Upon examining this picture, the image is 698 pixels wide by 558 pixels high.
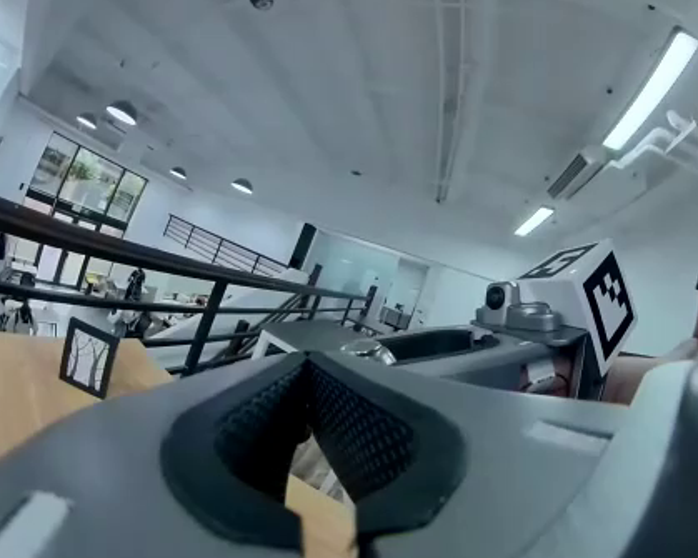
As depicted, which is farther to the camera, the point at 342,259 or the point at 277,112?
the point at 342,259

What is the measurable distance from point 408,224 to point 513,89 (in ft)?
11.735

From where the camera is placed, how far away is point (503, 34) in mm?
1447

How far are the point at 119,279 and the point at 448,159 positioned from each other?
10077mm

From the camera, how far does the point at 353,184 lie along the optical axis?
5.747 m

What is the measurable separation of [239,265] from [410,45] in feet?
19.598

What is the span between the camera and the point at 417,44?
1961 mm

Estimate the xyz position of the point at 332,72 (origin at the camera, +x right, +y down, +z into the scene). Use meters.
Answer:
(-0.132, -2.761, 2.689)

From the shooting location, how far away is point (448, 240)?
529.6 centimetres

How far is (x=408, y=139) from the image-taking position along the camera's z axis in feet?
12.495

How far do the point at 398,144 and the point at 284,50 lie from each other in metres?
2.459

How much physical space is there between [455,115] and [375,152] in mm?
2196

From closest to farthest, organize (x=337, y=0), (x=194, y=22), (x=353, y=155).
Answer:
1. (x=337, y=0)
2. (x=194, y=22)
3. (x=353, y=155)

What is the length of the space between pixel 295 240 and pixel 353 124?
3.146 m

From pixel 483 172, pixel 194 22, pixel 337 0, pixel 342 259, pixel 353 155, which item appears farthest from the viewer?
pixel 342 259

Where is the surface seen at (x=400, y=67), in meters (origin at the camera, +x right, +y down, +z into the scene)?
(0.717, -2.456, 2.357)

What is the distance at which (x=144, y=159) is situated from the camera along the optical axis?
5079 mm

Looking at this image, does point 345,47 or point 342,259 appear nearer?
point 345,47

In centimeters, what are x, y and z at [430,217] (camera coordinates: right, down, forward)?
(182.2, -130.9, 539.6)

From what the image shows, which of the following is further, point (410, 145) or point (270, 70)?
point (410, 145)

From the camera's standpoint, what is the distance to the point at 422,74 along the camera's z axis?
2369 millimetres

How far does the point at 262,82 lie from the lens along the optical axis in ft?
10.258

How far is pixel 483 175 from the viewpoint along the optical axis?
391.1 cm
